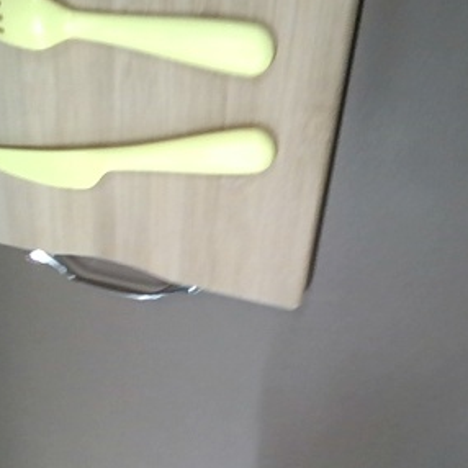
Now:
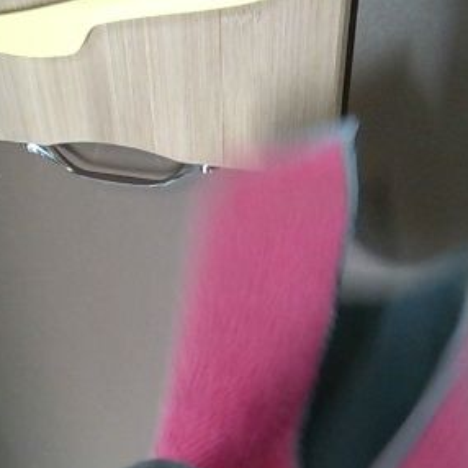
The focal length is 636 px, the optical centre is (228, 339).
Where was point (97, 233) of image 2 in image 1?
[86, 328]
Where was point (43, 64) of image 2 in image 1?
[58, 192]
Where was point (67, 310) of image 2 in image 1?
[48, 390]
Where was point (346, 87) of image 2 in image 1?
[316, 243]
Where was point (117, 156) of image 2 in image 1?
[113, 269]
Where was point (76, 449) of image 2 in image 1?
out of view
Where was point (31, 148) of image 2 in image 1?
[36, 254]
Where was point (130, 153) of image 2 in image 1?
[126, 268]
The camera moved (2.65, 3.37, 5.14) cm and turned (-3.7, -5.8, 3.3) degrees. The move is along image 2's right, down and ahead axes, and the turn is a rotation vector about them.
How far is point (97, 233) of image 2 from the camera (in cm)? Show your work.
In image 1: (86, 328)
Lens distortion: small
Without the rotation = (86, 328) rotated by (3.7, 5.8, -3.3) degrees = (150, 294)
Disparity in y = 294 - 233 = 61 px
Pixels from centre = 294 - 339 = -45 px
Depth = (focal length * move down - pixels from centre * move ahead) / disparity = (636 * 3.37 - (-45) * 5.14) / 61 = (2143.32 - (-231.3)) / 61 = 2374.62 / 61 = 38.9 cm
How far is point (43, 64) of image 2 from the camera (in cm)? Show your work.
In image 1: (58, 192)
Lens distortion: small
Without the rotation = (58, 192) rotated by (3.7, 5.8, -3.3) degrees = (114, 160)
Disparity in y = 160 - 64 = 96 px
Pixels from centre = 160 - 339 = -179 px
Depth = (focal length * move down - pixels from centre * move ahead) / disparity = (636 * 3.37 - (-179) * 5.14) / 96 = (2143.32 - (-920.06)) / 96 = 3063.38 / 96 = 31.9 cm
